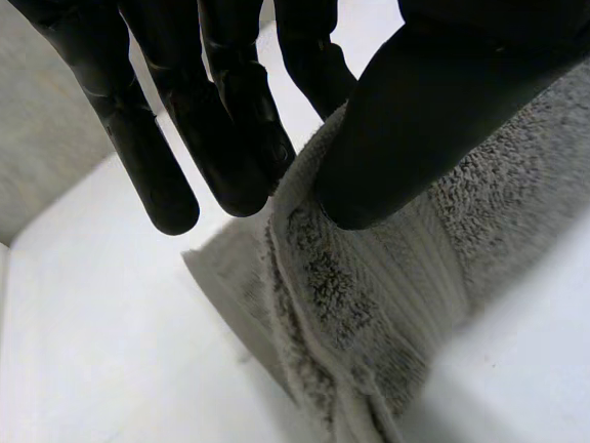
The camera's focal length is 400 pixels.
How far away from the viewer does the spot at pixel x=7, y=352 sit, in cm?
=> 46 cm
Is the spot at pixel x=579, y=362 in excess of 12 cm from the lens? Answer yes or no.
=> yes
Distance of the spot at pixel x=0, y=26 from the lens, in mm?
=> 577 mm
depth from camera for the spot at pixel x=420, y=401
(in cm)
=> 22 cm
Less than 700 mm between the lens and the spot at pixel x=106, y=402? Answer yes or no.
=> yes
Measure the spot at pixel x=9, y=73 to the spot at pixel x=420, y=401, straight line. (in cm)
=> 71 cm
